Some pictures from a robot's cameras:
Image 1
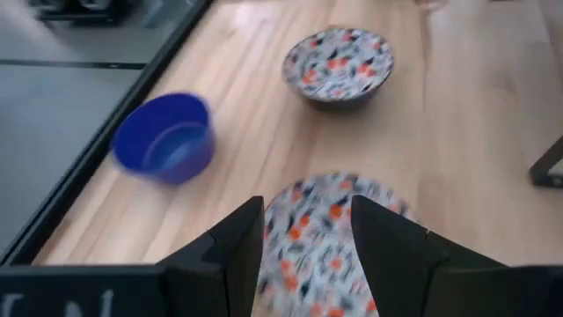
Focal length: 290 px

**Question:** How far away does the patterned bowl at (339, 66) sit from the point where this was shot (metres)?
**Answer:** About 0.361 metres from the camera.

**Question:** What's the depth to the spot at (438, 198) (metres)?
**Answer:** It's about 0.262 metres away.

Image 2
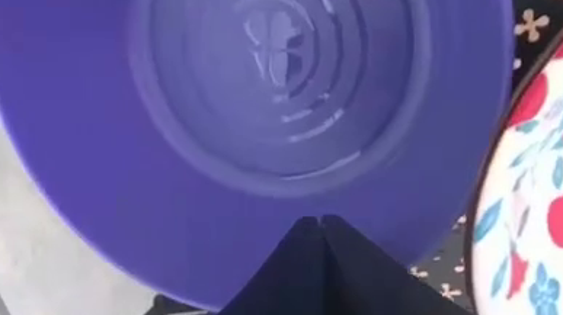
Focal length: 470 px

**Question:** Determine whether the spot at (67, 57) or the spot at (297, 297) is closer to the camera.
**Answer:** Should be the spot at (297, 297).

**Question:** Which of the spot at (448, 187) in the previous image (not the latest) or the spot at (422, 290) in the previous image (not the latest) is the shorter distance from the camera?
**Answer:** I'd say the spot at (422, 290) in the previous image (not the latest).

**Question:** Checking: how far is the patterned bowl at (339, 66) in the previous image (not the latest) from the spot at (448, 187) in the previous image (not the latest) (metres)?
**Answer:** Just about 0.192 metres.

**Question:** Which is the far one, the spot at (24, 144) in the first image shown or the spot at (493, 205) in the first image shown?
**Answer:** The spot at (24, 144) in the first image shown is further.

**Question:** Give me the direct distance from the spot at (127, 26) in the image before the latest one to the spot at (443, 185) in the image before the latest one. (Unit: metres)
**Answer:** About 2.985 metres, straight-line.

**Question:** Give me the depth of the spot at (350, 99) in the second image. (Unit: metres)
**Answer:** Maybe 0.142 metres.

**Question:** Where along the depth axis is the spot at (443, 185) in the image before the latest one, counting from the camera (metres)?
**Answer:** It's roughly 0.268 metres from the lens.

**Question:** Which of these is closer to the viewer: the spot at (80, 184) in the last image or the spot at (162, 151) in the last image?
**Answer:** It's the spot at (80, 184) in the last image.

